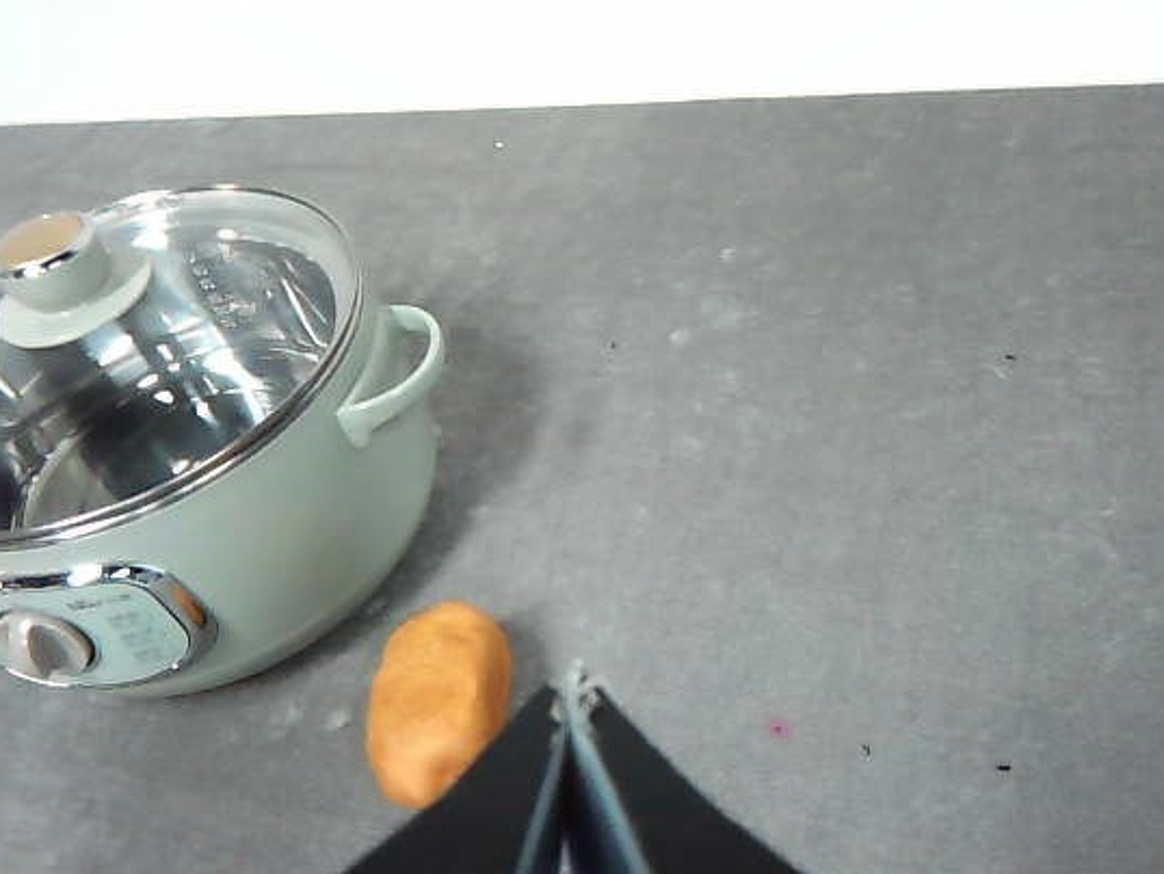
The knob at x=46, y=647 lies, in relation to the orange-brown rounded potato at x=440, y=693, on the left side of it in the image.
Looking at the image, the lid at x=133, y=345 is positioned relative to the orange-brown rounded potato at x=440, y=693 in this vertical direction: up.
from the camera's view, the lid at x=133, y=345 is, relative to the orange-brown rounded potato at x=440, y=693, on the left.
